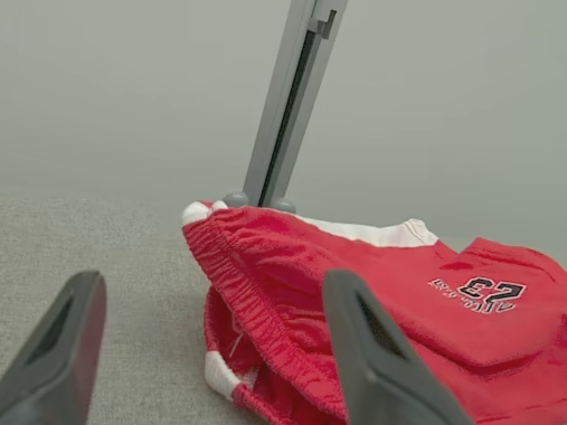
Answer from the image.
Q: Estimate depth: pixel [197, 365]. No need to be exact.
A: 25 centimetres.
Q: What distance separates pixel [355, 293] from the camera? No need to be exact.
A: About 10 centimetres from the camera.
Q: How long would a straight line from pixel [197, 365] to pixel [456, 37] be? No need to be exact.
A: approx 64 centimetres
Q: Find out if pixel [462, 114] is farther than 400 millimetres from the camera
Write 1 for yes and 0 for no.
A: 1
